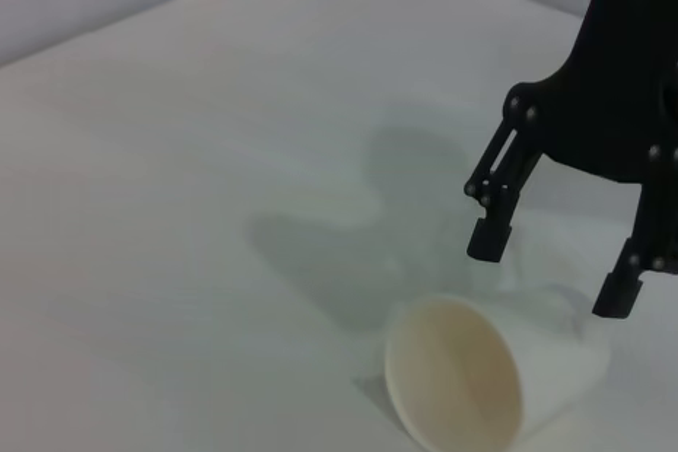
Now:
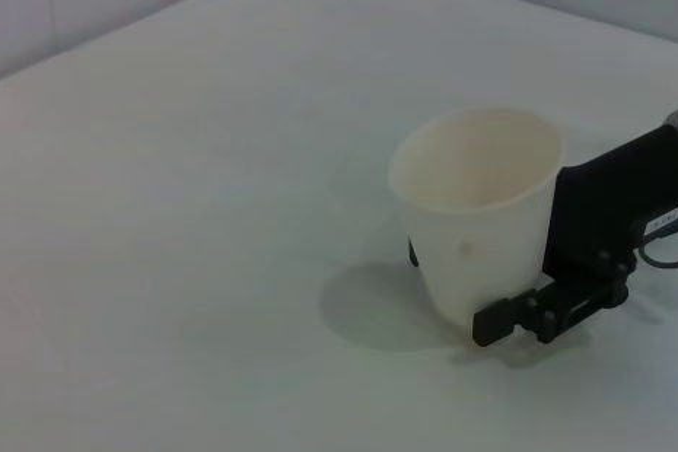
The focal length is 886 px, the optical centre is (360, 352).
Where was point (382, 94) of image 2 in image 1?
[391, 84]
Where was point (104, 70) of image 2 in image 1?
[126, 54]
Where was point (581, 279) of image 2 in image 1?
moved
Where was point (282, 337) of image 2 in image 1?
[299, 309]
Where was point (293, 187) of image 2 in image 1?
[308, 170]
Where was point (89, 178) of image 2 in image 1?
[115, 156]
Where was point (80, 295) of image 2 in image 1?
[111, 265]
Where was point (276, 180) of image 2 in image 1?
[291, 163]
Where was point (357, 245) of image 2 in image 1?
[368, 227]
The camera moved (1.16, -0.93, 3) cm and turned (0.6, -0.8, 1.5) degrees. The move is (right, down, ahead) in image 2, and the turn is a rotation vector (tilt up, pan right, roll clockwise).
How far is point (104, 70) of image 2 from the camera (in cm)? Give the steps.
Match in image 1: (126, 54)
Lens distortion: small
With the camera's turn undone = (126, 54) rotated by (-0.6, 0.8, -1.5) degrees = (132, 71)
Parallax in x = 132 - 104 = 28 px
Pixels from centre = 132 - 360 = -228 px
Depth = (focal length * move right - pixels from centre * move ahead) / parallax = (886 * 1.16 - (-228) * 3) / 28 = (1027.76 - (-684)) / 28 = 1711.76 / 28 = 61.1 cm
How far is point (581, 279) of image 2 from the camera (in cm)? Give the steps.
Match in image 1: it moved, so can't triangulate
Depth by eye ≈ 39.8 cm
